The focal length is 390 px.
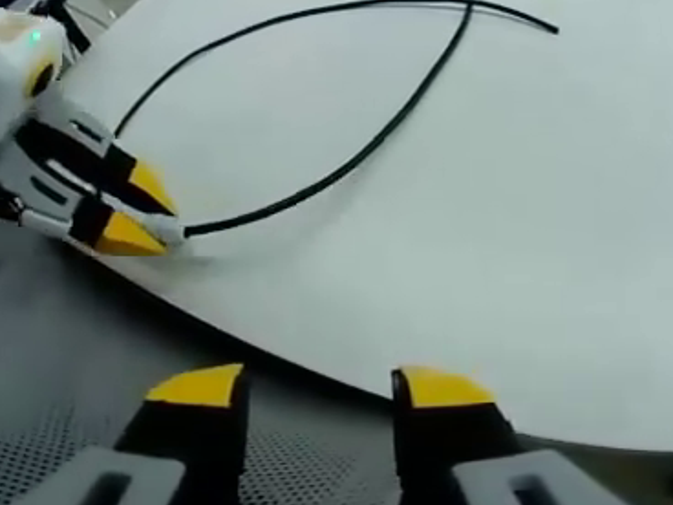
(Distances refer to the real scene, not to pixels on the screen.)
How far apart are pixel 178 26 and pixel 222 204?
36.8 centimetres

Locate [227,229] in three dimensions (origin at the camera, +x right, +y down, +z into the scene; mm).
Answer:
(-75, -15, 258)

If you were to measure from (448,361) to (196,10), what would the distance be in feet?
1.873

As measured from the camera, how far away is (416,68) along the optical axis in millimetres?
297

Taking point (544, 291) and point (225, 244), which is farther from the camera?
point (225, 244)

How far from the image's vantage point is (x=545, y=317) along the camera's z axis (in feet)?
0.626

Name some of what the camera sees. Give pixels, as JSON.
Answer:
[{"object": "cable", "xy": [363, 150]}]

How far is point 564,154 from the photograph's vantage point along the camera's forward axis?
22.9cm

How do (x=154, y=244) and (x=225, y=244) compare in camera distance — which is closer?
(x=154, y=244)

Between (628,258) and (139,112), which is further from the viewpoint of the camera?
(139,112)

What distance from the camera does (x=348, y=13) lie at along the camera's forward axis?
36.2 centimetres

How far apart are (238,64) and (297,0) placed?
0.132 m

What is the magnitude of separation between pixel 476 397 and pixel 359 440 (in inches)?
4.19

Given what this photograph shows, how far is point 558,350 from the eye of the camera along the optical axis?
0.181 m

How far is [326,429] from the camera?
18.7 centimetres

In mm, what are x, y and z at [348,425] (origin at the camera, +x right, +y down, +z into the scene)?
(7, 91, 188)

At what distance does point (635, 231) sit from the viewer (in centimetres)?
19.3

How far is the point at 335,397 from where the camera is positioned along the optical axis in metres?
0.205
